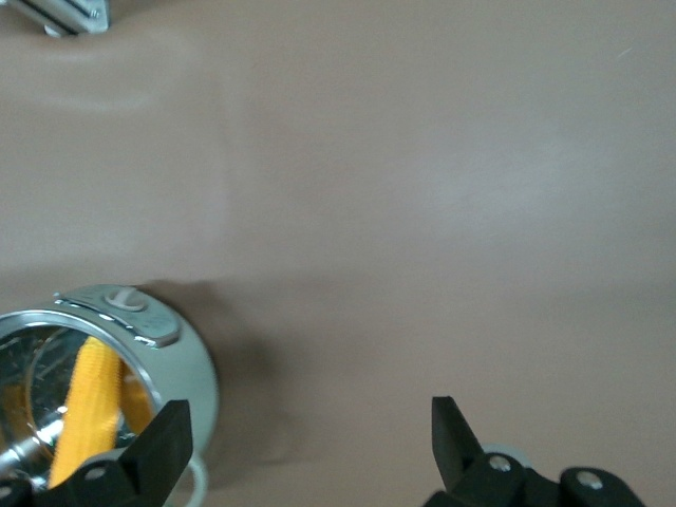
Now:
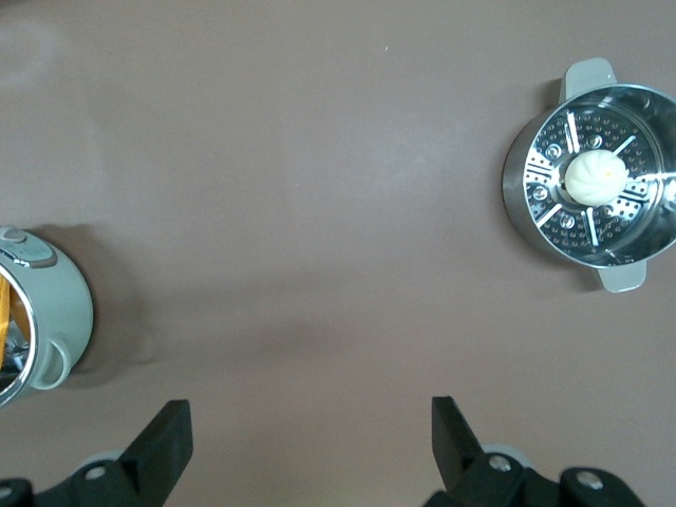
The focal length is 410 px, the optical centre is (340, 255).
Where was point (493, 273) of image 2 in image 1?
out of view
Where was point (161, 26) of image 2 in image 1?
[321, 31]
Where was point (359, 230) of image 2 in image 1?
[578, 298]
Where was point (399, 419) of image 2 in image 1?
out of view
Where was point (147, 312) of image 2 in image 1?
[283, 396]
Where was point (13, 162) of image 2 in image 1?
[126, 201]
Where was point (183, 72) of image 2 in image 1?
[347, 88]
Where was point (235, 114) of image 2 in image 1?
[413, 142]
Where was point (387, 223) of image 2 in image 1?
[617, 289]
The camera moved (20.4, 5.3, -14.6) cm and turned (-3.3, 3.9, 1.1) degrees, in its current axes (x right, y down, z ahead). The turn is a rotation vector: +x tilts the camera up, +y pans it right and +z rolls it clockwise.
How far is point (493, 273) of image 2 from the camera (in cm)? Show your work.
Match in image 1: out of view, so can't triangulate
Estimated depth ≈ 61.4 cm
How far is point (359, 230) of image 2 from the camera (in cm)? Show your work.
Match in image 1: (578, 298)
Lens distortion: small
With the camera's turn undone = (578, 298) rotated by (3.3, -3.9, -1.1) degrees = (542, 269)
Shift in x = 542 - 359 = 183 px
Pixels from centre = 542 - 340 = 202 px
Depth = (focal length · move right - pixels from centre · move ahead) / shift = (410 · 20.4 - 202 · (-14.6)) / 183 = (8364 - (-2949.2)) / 183 = 11313.2 / 183 = 61.8 cm
